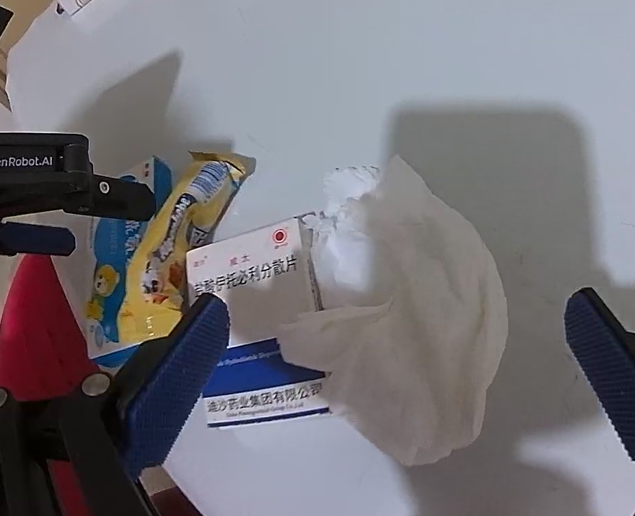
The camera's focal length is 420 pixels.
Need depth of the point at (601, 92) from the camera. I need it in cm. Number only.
16.2

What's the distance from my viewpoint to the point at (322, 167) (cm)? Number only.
20.9

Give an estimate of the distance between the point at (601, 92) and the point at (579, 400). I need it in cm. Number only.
14.9

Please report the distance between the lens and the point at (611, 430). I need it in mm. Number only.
126

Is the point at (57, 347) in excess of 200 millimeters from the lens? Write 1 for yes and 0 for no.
1

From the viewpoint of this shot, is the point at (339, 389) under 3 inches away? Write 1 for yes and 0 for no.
0

